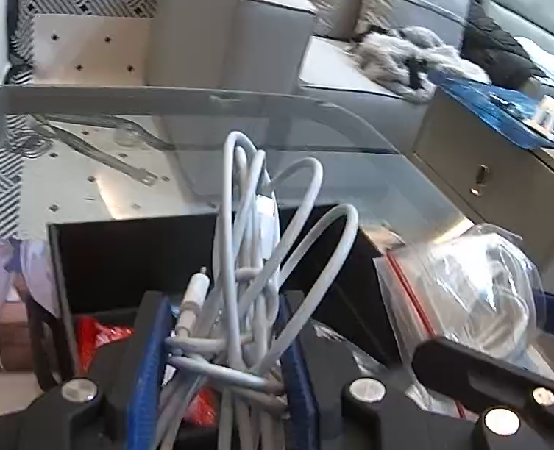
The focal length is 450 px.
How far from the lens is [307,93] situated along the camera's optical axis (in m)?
1.014

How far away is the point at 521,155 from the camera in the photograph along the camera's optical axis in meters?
0.728

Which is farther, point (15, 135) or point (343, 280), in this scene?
point (15, 135)

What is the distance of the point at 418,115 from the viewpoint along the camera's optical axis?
1.170 m

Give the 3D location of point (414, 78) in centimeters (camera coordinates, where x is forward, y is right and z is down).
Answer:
(115.8, 38.6, -39.4)

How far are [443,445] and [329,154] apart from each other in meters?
0.475

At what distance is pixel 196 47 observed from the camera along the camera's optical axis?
103.8 cm

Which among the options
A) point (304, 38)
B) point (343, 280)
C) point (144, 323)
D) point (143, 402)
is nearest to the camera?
point (143, 402)

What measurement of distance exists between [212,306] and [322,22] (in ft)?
4.797

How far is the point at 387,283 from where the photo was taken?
153 mm

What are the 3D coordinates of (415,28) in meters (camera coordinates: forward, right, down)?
(1.278, 0.449, -0.604)

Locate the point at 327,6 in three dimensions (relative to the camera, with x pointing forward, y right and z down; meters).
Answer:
(1.368, 0.183, -0.718)

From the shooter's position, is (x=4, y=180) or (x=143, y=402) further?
(x=4, y=180)

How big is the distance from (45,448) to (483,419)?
7.6cm

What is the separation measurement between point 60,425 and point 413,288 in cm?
11.8

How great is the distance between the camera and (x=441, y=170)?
91.2 cm

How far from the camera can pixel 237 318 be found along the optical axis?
10.4cm

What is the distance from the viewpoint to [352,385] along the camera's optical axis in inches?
3.31

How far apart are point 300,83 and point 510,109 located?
18.65 inches

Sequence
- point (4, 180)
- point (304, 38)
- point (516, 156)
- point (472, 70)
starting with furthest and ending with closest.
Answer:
point (472, 70) > point (304, 38) > point (516, 156) > point (4, 180)

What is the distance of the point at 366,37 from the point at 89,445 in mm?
1265

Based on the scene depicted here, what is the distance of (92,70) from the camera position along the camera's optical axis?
4.860 ft

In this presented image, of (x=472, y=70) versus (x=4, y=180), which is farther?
(x=472, y=70)
